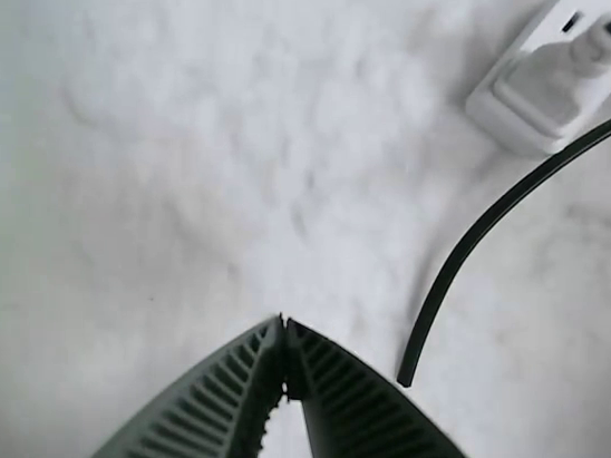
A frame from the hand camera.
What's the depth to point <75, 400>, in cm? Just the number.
17.4
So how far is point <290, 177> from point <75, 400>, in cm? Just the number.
10.6
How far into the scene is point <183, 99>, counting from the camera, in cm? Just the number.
16.8
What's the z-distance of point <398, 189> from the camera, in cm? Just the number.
16.3
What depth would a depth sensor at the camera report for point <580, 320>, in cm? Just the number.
16.0
